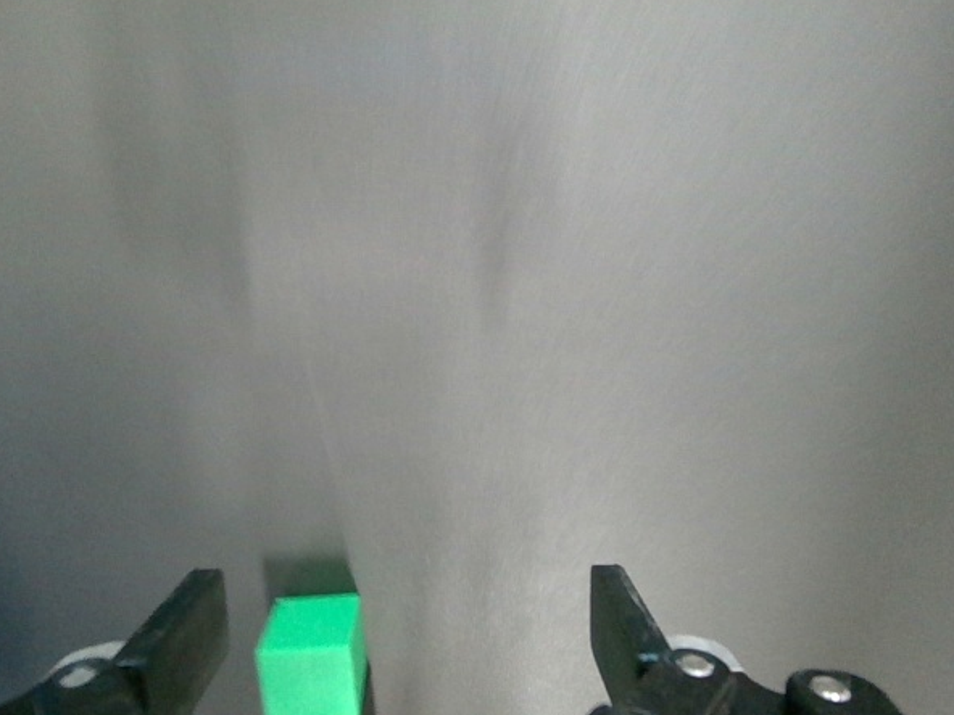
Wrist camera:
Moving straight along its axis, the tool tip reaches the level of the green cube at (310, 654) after 0.064 m.
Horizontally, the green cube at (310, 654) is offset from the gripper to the left.
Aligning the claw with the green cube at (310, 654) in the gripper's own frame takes 0.042 m to the left and 0.049 m down.
